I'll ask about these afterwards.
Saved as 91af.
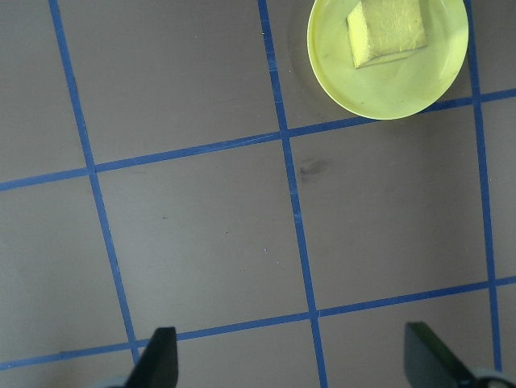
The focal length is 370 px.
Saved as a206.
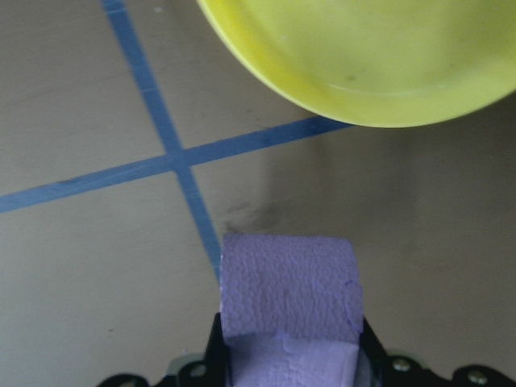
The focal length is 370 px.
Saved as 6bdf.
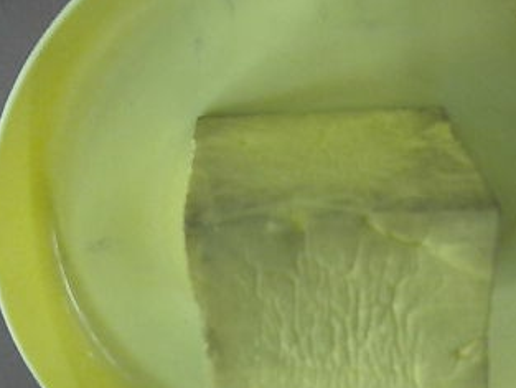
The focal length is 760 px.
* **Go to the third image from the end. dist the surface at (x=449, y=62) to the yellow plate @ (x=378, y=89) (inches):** 3.4
